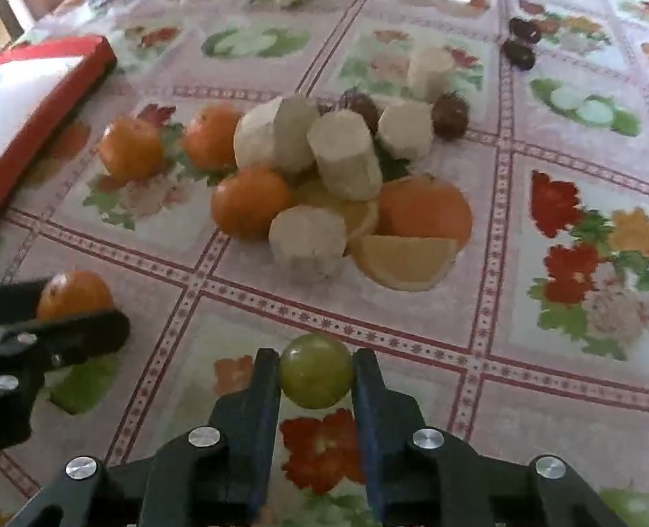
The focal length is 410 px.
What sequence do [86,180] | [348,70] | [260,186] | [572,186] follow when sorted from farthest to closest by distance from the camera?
[348,70] → [86,180] → [572,186] → [260,186]

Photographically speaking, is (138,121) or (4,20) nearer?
(138,121)

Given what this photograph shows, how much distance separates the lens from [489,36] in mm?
254

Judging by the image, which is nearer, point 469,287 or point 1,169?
point 469,287

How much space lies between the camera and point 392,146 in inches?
7.23

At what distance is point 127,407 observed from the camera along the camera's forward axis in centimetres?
14.5

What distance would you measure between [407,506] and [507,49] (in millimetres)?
276

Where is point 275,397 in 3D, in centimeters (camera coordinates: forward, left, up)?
(9.9, 1.2, -3.4)

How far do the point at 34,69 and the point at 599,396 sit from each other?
0.496 m

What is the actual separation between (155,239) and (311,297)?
8.3 centimetres

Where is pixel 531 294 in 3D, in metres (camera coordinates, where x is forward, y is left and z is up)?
(0.157, -0.088, -0.013)

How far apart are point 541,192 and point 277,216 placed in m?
0.131

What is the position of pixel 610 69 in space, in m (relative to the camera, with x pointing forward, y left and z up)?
(0.232, -0.225, 0.149)

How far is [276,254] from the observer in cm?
15.8

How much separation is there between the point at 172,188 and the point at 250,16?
0.189m

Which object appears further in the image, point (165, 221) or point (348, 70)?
point (348, 70)

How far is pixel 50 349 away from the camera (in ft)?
0.370

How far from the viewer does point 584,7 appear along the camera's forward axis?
0.283 m

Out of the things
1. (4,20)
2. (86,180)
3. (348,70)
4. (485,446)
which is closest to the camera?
(485,446)

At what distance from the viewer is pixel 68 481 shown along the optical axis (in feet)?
0.191

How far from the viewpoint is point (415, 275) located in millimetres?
166

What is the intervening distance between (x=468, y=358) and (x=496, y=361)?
1.2 centimetres

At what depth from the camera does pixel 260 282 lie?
0.170m
